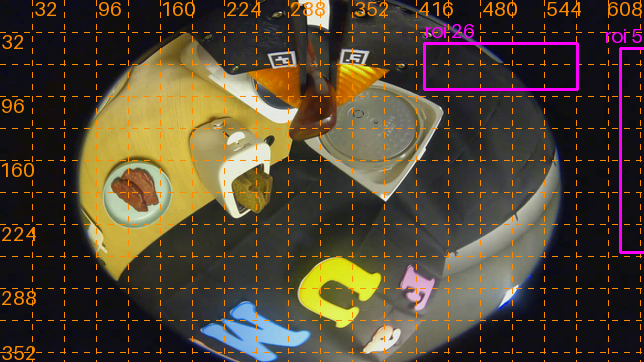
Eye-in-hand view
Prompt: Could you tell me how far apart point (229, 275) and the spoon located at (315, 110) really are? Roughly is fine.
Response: 540 millimeters

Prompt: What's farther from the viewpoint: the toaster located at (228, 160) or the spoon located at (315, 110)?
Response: the toaster

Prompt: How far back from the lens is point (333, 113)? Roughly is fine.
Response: 86 millimeters

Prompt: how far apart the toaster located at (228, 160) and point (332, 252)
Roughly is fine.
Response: 495 millimeters

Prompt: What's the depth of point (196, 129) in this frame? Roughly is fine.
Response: 256 millimeters

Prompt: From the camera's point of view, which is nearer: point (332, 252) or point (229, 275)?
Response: point (229, 275)

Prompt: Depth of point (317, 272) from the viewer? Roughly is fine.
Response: 469 millimeters

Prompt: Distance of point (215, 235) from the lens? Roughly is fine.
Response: 419 millimeters

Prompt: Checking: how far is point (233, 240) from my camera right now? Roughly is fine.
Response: 437 millimeters

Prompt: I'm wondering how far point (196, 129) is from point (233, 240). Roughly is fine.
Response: 392 millimeters

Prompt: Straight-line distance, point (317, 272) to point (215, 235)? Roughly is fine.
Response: 369 millimeters

